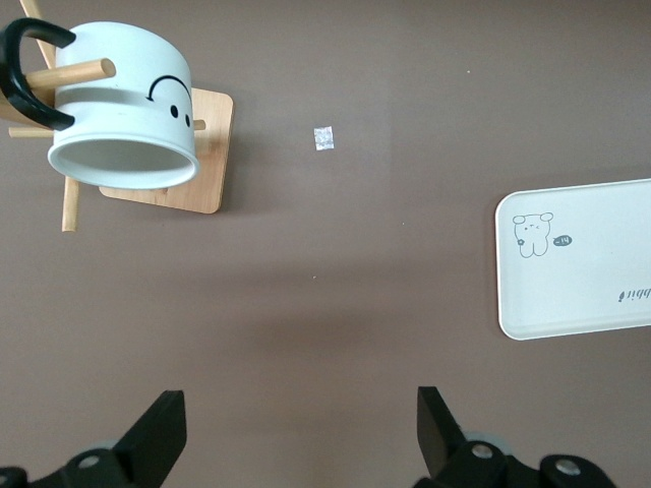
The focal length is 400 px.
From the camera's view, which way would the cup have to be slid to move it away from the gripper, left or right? left
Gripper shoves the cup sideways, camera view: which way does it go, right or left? left
